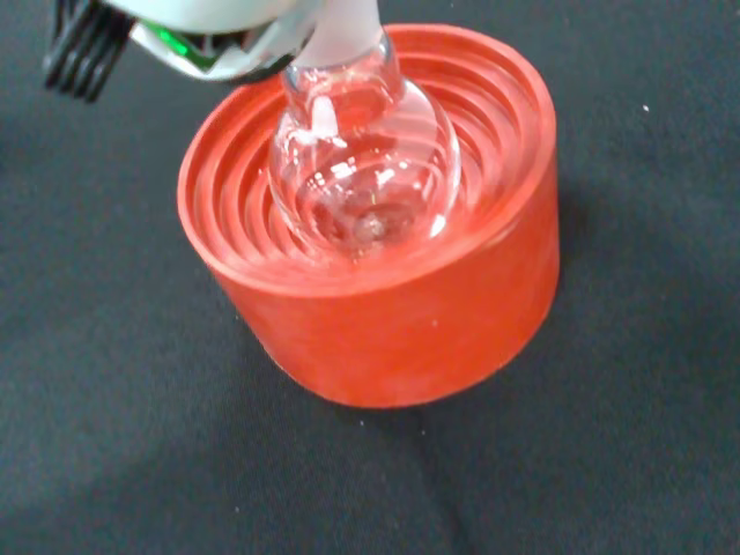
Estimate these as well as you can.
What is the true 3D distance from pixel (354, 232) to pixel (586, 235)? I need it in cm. I get 7.5 cm.
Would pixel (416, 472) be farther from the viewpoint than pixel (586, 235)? no
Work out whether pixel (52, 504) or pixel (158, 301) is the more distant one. It's pixel (158, 301).
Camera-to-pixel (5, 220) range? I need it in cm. Roughly 27.3 cm.
